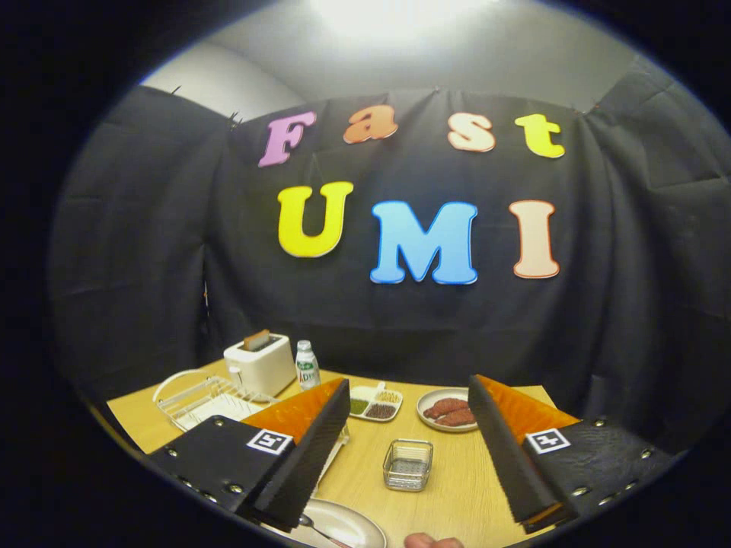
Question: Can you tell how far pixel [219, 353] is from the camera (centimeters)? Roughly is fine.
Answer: 99 centimetres.

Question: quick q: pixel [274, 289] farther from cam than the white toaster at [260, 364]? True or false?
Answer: True.

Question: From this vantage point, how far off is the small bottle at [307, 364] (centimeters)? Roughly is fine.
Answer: 59 centimetres.

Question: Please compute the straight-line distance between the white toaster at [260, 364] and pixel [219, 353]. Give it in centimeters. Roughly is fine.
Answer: 63 centimetres.

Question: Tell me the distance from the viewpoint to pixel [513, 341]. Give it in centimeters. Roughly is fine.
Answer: 69 centimetres.

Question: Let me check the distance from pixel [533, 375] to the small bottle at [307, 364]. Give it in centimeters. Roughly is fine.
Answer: 75 centimetres.

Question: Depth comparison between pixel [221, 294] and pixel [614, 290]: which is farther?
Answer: Pixel [221, 294].

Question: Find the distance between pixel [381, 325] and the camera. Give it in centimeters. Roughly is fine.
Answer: 81 centimetres.

